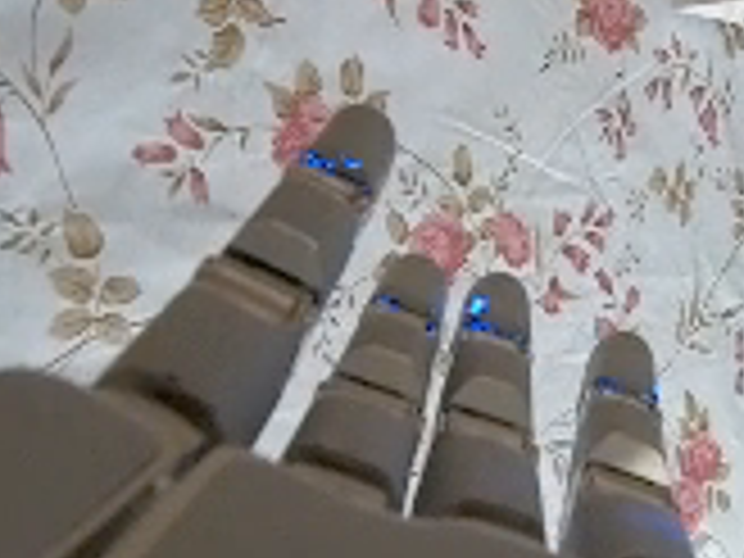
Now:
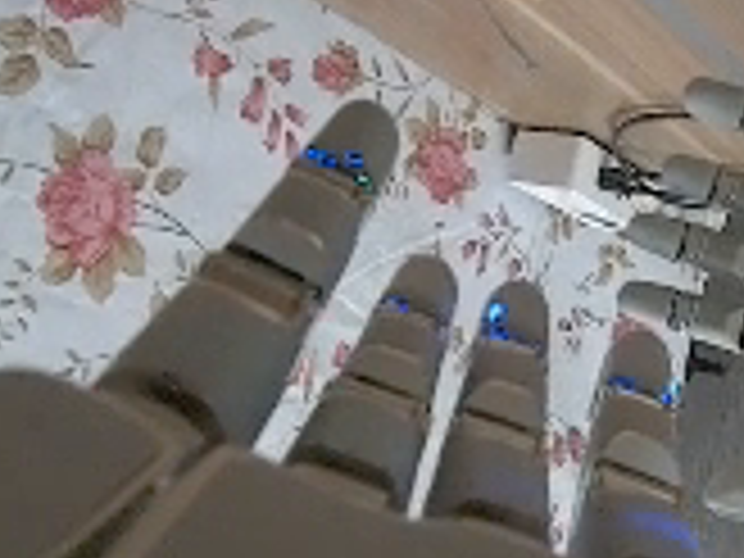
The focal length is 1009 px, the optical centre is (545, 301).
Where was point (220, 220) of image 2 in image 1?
[418, 130]
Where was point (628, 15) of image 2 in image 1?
out of view
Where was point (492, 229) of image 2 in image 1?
[670, 62]
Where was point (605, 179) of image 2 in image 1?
out of view
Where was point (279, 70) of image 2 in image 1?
out of view
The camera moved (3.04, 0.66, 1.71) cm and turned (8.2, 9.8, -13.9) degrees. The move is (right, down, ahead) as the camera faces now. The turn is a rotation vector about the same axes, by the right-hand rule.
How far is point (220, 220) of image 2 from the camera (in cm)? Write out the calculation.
Match in image 1: (418, 130)
Lens distortion: small, but non-square pixels can throw off triangulation
Depth ≈ 64.1 cm
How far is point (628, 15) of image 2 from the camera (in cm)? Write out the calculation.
Match in image 1: out of view, so can't triangulate
Depth ≈ 55.4 cm
